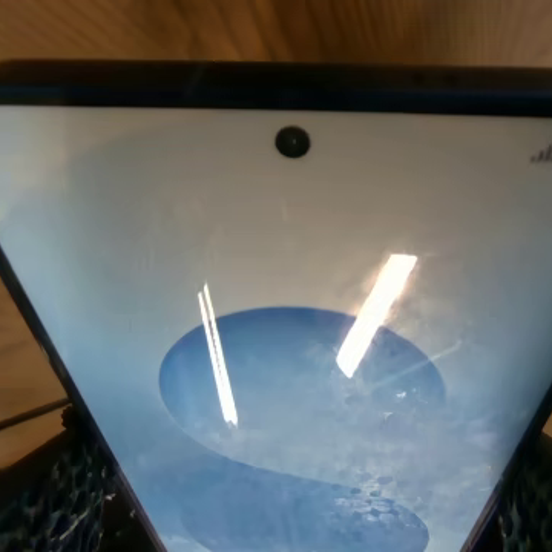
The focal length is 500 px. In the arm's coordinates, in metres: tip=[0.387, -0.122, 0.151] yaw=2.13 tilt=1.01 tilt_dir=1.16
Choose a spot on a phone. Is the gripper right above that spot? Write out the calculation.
Phone: pixel (313, 250)
Spot straight below the gripper: (303, 452)
Error right in the image: about 0.016 m
Error up in the image: about 0.046 m
Image right, in the arm's axes = (cos(yaw), sin(yaw)) = (cos(2.13), sin(2.13)) = (-0.531, 0.848)
Image up, in the arm's axes = (-sin(yaw), cos(yaw)) = (-0.848, -0.531)
Move = error right * image right + error up * image up = 0.016 * (-0.531, 0.848) + 0.046 * (-0.848, -0.531) = (-0.048, -0.011) m
Target = tip + move = (0.387, -0.122) + (-0.048, -0.011) = (0.339, -0.133) m
Length of the move = sqrt((-0.048)^2 + (-0.011)^2) = 0.049 m
Lined up (within 0.02 m)? 0.049 >= 0.02, so no
